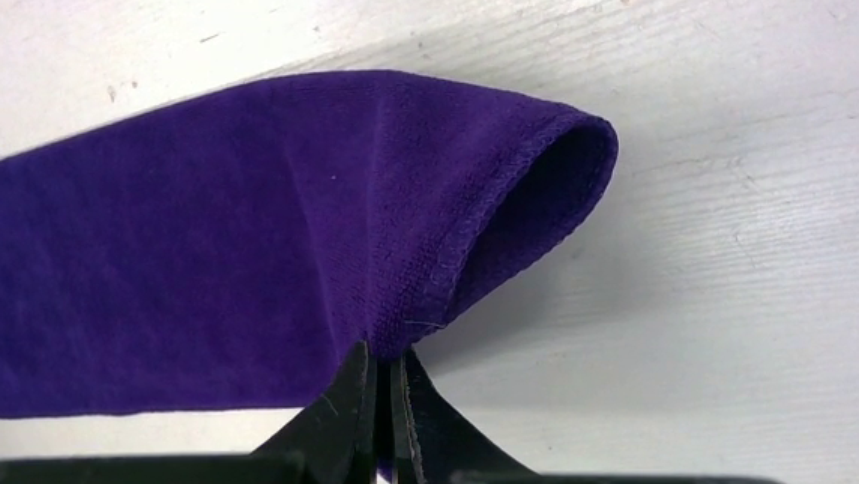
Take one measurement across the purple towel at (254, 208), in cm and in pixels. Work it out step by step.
Actual size ~ 15.3 cm
Opposite edges: (249, 85), (262, 406)
Apparent size = sqrt((262 - 249)**2 + (406 - 85)**2) = 321 px
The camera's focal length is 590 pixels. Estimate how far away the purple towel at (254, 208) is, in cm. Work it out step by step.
Distance from the camera = focal length * actual size / apparent size = 590 * 15.3 / 321 = 28.1 cm
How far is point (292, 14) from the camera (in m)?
0.239
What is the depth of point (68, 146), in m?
0.290
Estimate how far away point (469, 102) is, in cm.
19.1
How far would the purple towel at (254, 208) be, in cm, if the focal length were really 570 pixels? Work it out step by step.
Distance from the camera = focal length * actual size / apparent size = 570 * 15.3 / 321 = 27.2 cm
